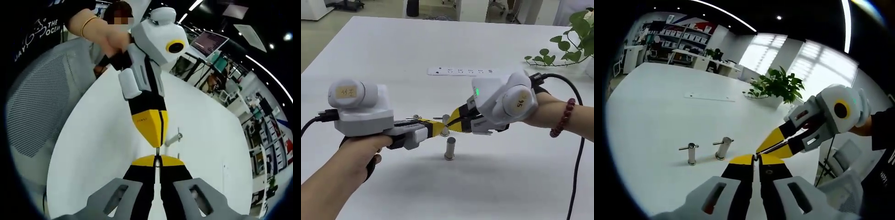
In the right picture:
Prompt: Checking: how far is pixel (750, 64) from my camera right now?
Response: 3.62 meters.

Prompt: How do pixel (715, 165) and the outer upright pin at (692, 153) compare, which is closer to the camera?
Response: The outer upright pin at (692, 153).

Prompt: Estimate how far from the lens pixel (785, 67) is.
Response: 2.57 meters.

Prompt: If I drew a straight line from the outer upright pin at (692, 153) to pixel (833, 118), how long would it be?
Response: 0.24 meters.

